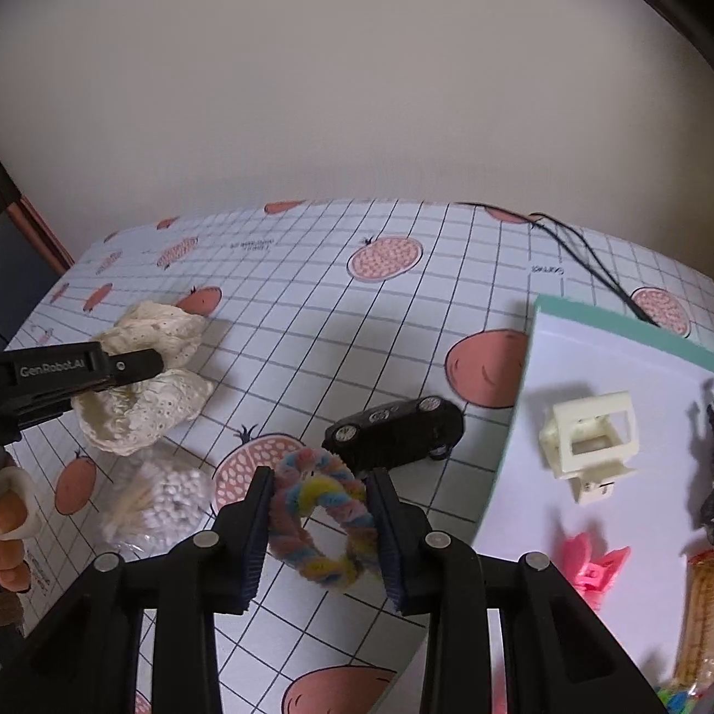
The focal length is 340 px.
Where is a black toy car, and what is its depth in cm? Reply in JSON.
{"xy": [389, 435], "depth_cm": 16.1}
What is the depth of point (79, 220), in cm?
93.3
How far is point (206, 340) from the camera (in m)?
0.294
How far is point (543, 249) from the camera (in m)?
0.233
